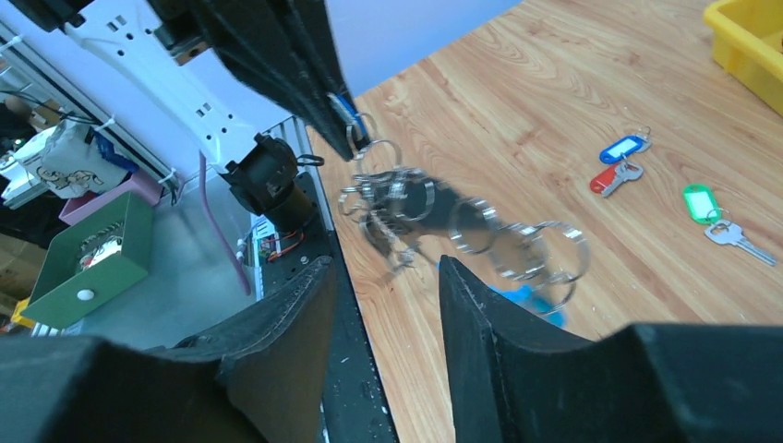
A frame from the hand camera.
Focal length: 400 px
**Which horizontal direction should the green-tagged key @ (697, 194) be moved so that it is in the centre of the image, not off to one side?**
left

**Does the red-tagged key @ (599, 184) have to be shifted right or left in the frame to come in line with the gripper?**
left

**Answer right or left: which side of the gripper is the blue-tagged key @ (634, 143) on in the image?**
right

